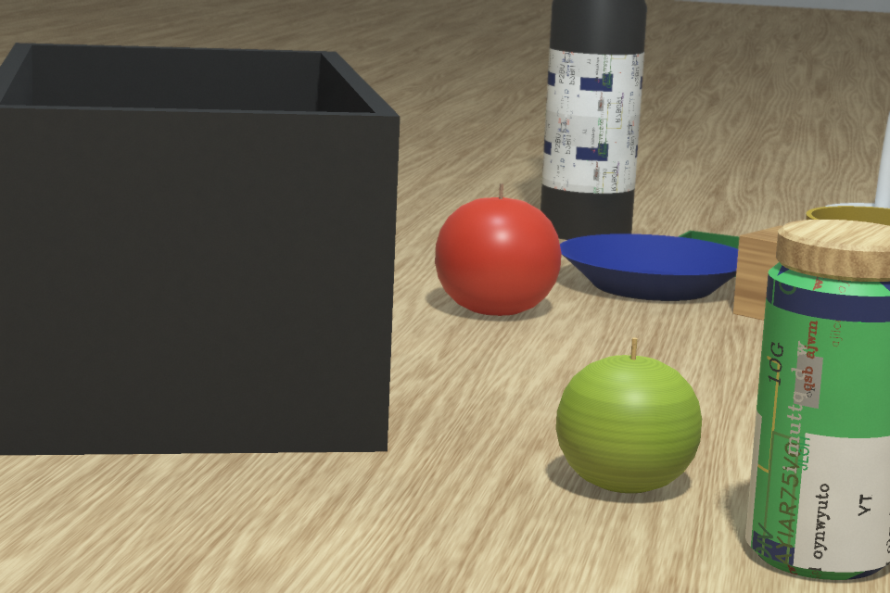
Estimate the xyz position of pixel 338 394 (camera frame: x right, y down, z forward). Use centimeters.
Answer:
(-5.3, 4.9, 91.0)

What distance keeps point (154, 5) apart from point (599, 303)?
246.8 centimetres

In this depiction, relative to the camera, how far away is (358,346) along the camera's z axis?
0.906 meters

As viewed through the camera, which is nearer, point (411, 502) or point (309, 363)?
point (411, 502)

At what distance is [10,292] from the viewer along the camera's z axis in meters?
0.872

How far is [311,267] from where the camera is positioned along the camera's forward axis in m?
0.892

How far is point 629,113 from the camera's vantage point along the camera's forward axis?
1453 mm

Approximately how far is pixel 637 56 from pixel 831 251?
723 millimetres

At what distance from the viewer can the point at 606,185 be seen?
4.781ft

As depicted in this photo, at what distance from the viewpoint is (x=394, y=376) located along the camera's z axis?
3.466ft

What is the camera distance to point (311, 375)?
905mm

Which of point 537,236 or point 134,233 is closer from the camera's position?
point 134,233

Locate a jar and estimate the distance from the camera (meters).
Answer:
(824, 404), 0.756 meters

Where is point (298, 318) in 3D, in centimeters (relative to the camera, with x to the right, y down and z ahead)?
(-7.2, 1.1, 89.7)

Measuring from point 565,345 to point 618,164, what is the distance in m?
0.348

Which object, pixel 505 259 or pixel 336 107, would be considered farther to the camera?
pixel 505 259

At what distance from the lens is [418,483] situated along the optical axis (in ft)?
2.875

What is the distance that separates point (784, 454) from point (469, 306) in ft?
1.467
